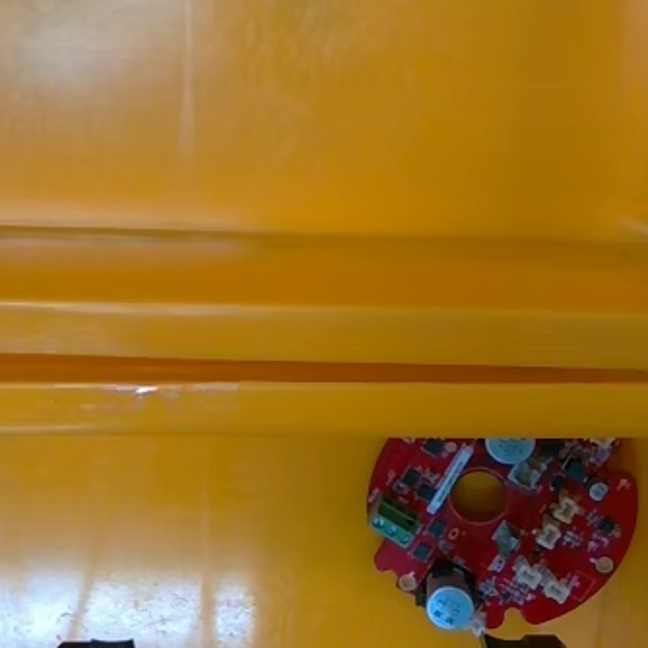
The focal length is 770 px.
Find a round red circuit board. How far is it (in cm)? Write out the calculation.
Position in the image: (538, 530)
Endpoints: (381, 534), (631, 534)
Size in pixels = 631 - 381 = 250 px
Physical size: about 8.6 cm
Distance from the camera = focal length * physical size / size in pixels = 770 * 8.6 / 250 = 26.5 cm
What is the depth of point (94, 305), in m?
0.190
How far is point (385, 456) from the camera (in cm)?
26.7
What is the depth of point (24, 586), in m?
0.282
